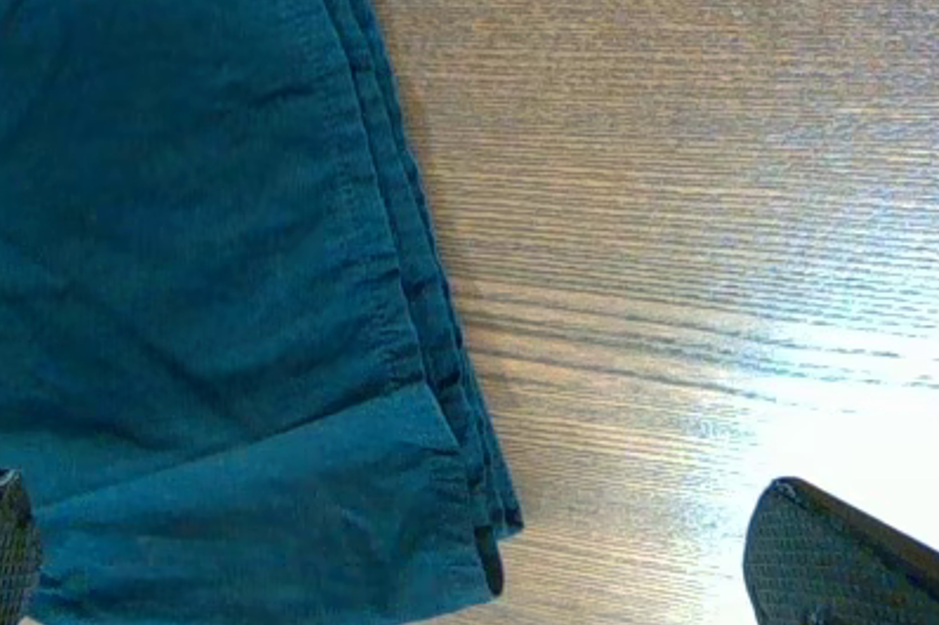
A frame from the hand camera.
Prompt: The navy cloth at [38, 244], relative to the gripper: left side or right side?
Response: Left

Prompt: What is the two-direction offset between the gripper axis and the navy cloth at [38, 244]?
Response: Left by 13.8 centimetres, then down by 5.5 centimetres

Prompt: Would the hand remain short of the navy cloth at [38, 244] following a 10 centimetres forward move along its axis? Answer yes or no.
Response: Yes

